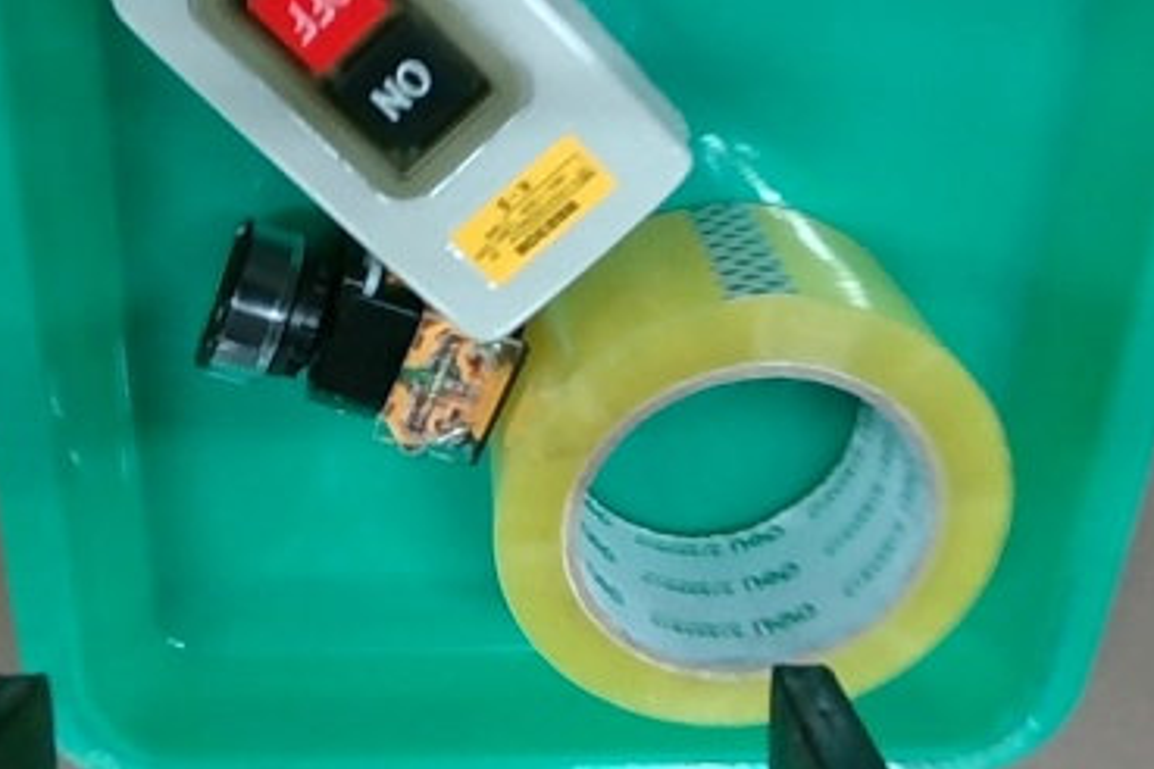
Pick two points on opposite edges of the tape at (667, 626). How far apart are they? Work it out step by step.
Physical span ≈ 11.0 cm
Opposite edges: (542, 653), (918, 318)
Apparent span = √((918 − 542)² + (653 − 318)²) = 504 px
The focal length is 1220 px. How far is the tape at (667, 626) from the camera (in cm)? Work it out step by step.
Depth = focal length × physical span / apparent span = 1220 × 11.0 / 504 = 26.6 cm
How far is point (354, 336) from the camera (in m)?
0.254
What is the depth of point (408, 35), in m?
0.207
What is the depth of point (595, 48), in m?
0.214
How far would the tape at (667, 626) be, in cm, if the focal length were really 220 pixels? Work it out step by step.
Depth = focal length × physical span / apparent span = 220 × 11.0 / 504 = 4.8 cm
